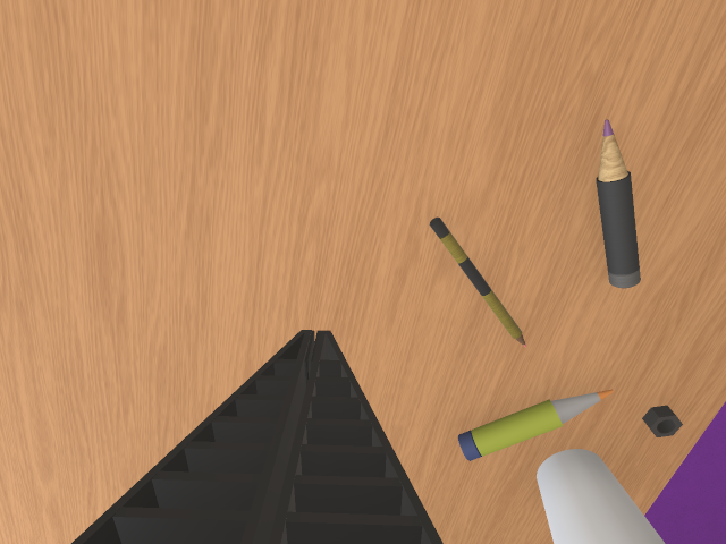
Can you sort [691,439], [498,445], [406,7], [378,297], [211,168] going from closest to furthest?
[406,7] → [211,168] → [378,297] → [498,445] → [691,439]

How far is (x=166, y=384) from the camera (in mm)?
311

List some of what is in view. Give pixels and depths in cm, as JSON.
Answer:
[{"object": "nut", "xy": [661, 421], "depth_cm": 31.0}, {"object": "cup", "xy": [589, 502], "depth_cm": 29.3}, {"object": "pen", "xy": [477, 279], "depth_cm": 26.6}, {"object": "marker", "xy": [617, 214], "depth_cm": 23.9}]

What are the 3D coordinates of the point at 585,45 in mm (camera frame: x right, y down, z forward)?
(108, -110, 218)

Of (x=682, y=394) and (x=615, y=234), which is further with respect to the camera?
(x=682, y=394)

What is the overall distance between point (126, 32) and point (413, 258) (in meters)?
0.187

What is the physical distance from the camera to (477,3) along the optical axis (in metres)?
0.210

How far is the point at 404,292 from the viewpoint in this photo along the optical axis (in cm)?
27.8

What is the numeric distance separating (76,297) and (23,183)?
0.241 ft

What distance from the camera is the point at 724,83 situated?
22.5cm

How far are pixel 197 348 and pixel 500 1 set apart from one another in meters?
0.263

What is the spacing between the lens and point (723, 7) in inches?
8.28

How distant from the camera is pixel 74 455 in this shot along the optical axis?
0.341 meters

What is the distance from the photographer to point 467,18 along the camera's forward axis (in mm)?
213

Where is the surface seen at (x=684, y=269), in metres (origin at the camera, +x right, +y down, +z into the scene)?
(0.194, -0.002, 0.270)

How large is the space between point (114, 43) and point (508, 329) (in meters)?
0.266

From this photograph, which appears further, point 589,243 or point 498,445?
point 498,445

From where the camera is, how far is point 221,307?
0.283 meters
